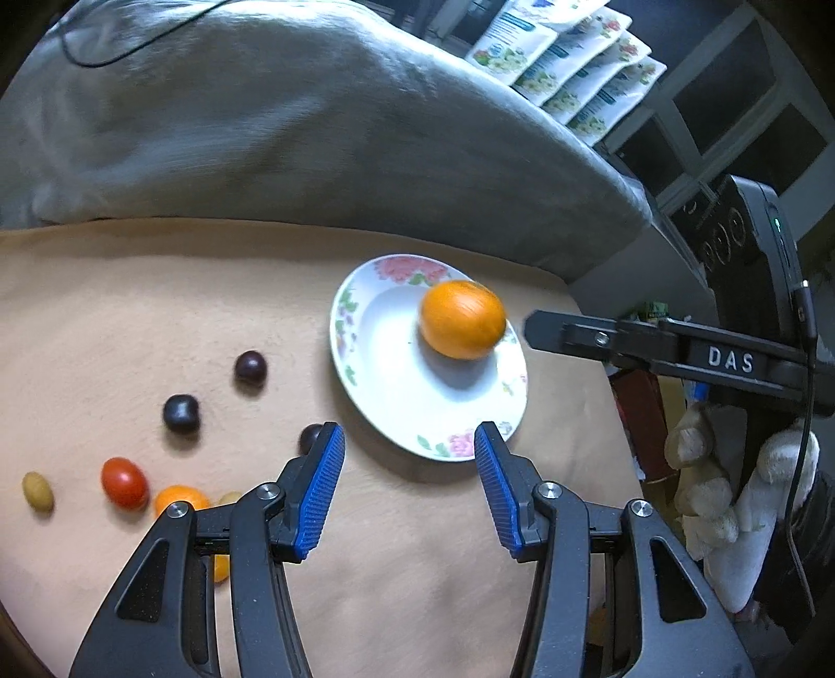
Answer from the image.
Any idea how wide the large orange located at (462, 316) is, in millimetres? I'd put it at 68 mm.
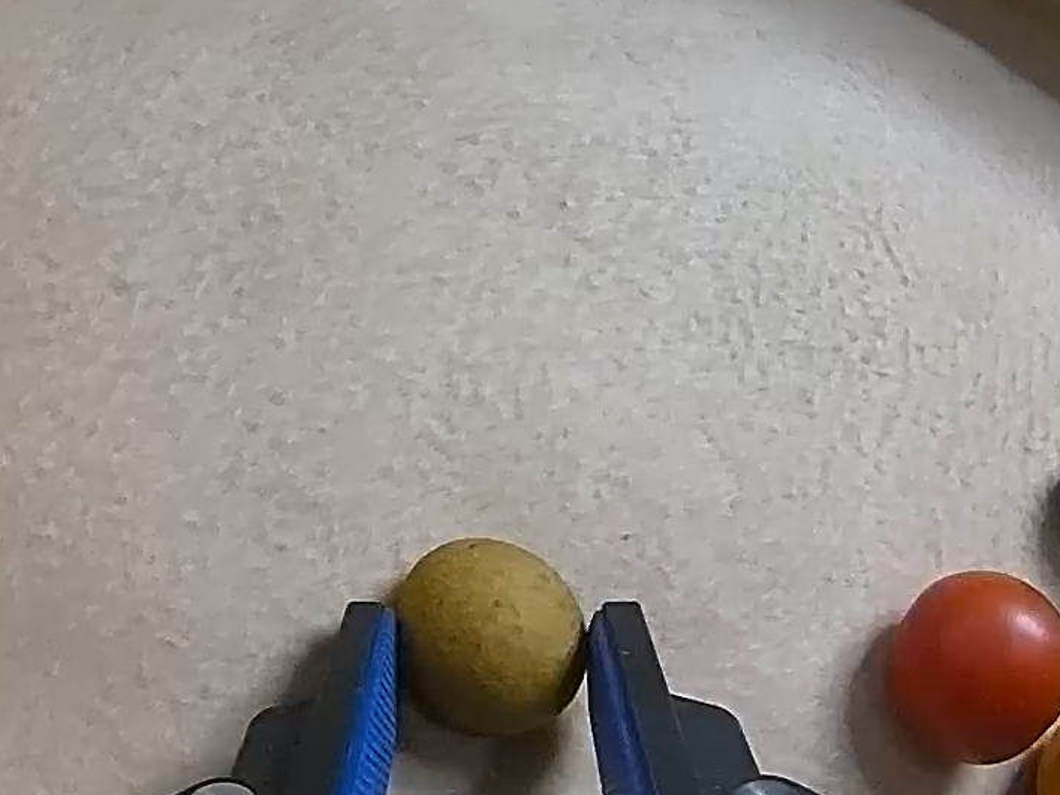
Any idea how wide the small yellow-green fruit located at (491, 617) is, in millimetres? I'd put it at 23 mm.
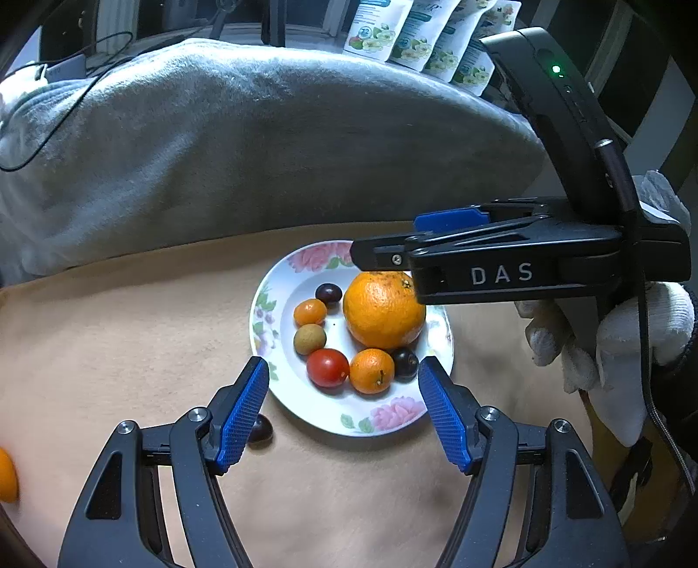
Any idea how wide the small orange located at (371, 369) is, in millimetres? I'd put it at 34 mm.
